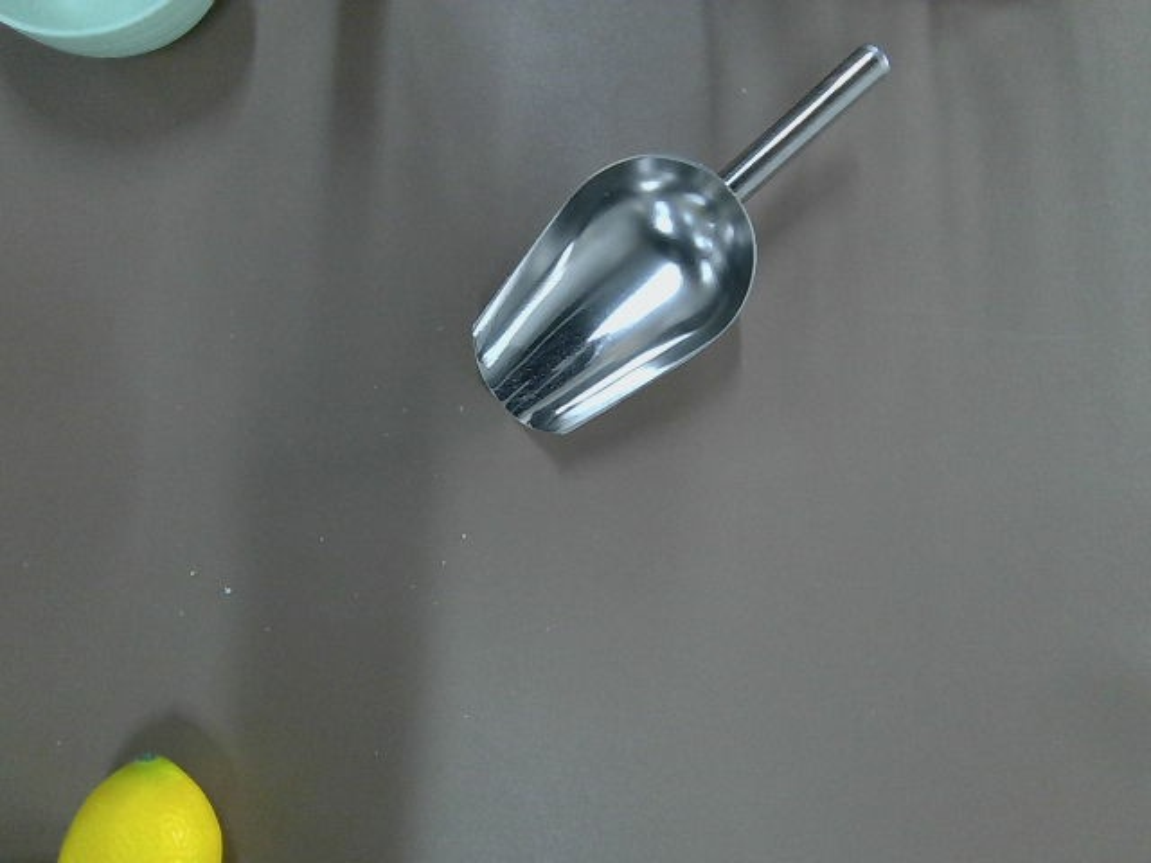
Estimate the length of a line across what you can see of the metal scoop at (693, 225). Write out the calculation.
True span ≈ 24.0 cm
Opposite edges: (489, 389), (888, 70)
Span in the image = sqrt((888 - 489)^2 + (389 - 70)^2) = 511 px
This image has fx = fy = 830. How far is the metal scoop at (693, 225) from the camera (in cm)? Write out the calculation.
Distance = focal length * true span / span in the image = 830 * 24.0 / 511 = 39.0 cm
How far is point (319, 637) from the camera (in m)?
0.40
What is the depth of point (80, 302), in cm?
41.9
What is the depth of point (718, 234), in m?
0.39
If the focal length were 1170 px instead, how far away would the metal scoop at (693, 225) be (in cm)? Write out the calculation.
Distance = focal length * true span / span in the image = 1170 * 24.0 / 511 = 55.0 cm
